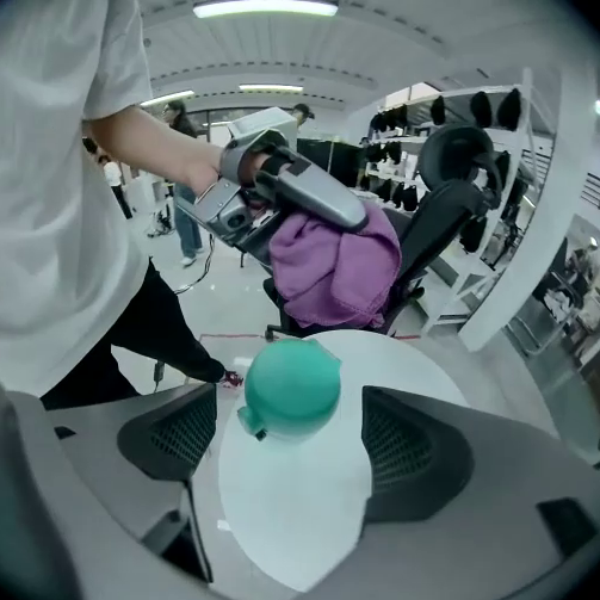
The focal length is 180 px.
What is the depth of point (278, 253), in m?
0.160
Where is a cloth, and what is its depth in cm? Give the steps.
Location: (315, 251)
Edges: (275, 278), (400, 259)
Span in the image = sqrt((400 - 275)**2 + (278 - 259)**2) = 126 px
Physical span ~ 10.8 cm
Depth = focal length * physical span / span in the image = 180 * 10.8 / 126 = 15.4 cm
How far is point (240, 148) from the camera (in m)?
0.140
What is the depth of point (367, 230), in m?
0.129
